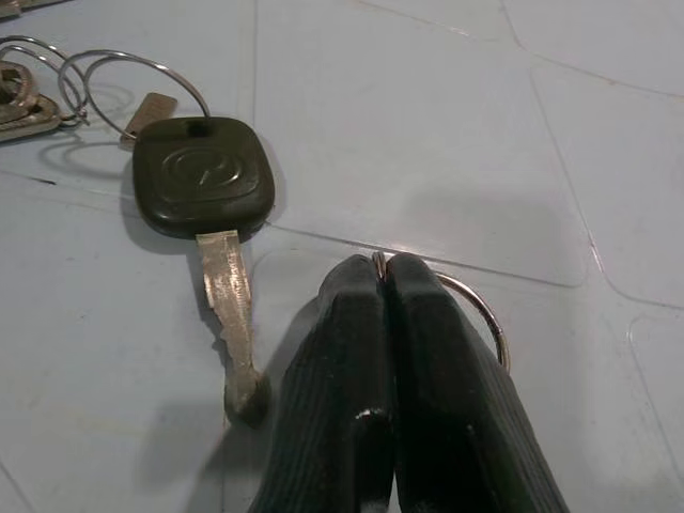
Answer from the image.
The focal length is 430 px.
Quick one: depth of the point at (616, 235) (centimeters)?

Its depth is about 14.6 cm.

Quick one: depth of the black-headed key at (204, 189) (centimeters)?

Its depth is about 10.3 cm.

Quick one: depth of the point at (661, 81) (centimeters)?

Its depth is about 20.3 cm.

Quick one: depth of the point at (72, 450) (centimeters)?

Its depth is about 7.9 cm.

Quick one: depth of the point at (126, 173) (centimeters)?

Its depth is about 11.0 cm.

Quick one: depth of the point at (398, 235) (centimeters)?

Its depth is about 12.1 cm.

